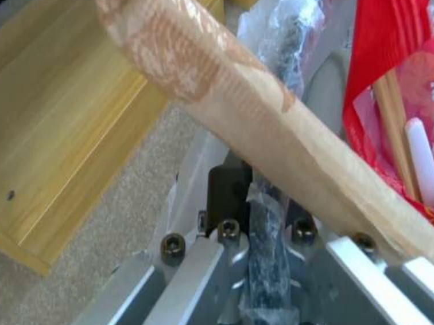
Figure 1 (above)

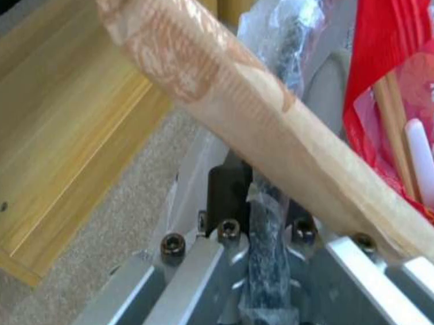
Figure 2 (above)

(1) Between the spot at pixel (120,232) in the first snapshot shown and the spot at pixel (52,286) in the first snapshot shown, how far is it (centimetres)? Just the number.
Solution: 13
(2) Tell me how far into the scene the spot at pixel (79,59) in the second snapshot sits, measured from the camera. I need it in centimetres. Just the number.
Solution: 63
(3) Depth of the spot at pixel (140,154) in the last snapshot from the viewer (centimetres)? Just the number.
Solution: 62
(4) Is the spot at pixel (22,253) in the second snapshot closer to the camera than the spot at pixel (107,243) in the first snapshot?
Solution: yes
